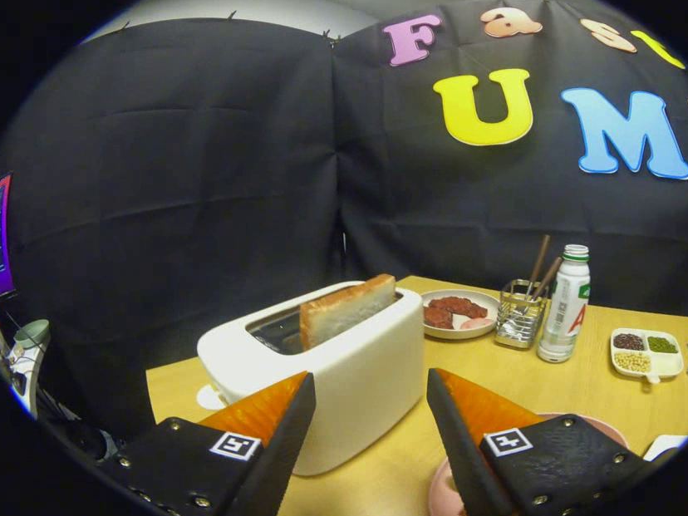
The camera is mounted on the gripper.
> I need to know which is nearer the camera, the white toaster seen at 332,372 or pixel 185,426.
Pixel 185,426.
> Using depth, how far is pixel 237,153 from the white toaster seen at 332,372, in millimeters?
Approximately 859 millimeters.
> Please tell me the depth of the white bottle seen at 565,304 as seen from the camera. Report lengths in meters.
Approximately 0.284 meters.
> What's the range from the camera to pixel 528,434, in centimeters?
Approximately 5.5 centimeters.
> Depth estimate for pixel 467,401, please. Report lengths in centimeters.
Approximately 9.4 centimeters.
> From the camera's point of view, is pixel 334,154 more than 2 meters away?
No.
